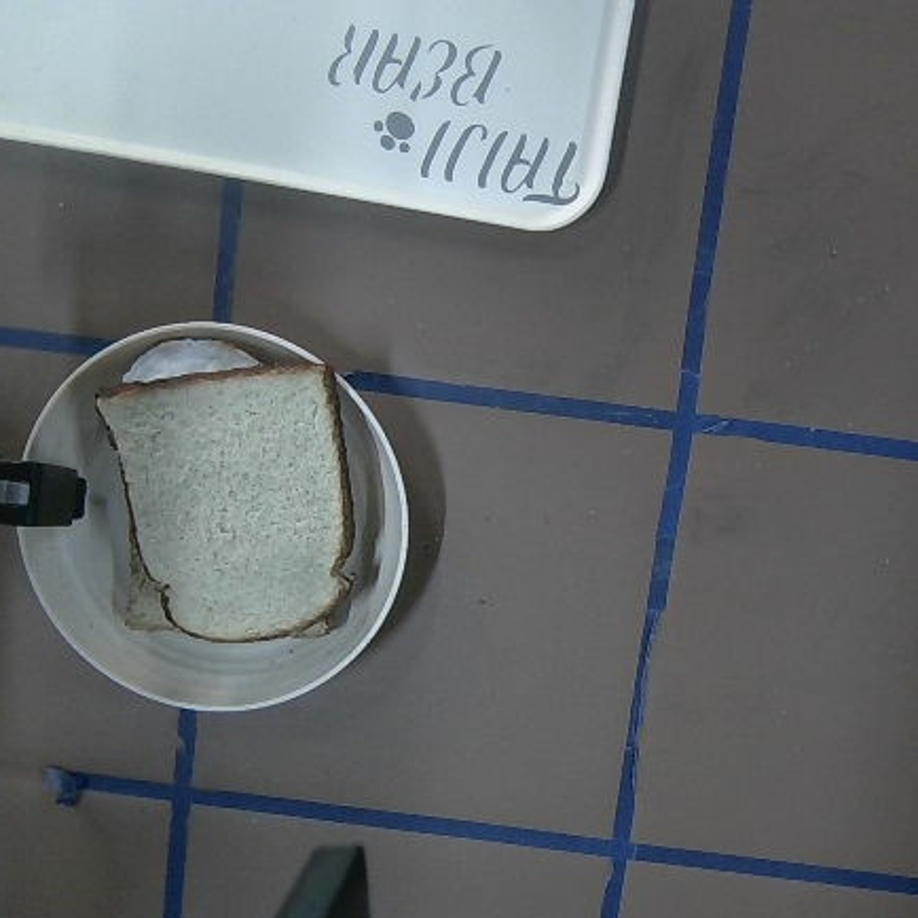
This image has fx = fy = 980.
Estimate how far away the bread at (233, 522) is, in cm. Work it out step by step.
Physical size: about 13.6 cm
Endpoints: (213, 373), (250, 640)
Size in the image = sqrt((250 - 213)^2 + (640 - 373)^2) = 270 px
Depth = focal length * physical size / size in the image = 980 * 13.6 / 270 = 49.4 cm
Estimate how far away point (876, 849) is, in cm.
54.6
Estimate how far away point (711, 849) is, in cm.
54.7
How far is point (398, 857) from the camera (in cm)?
55.0
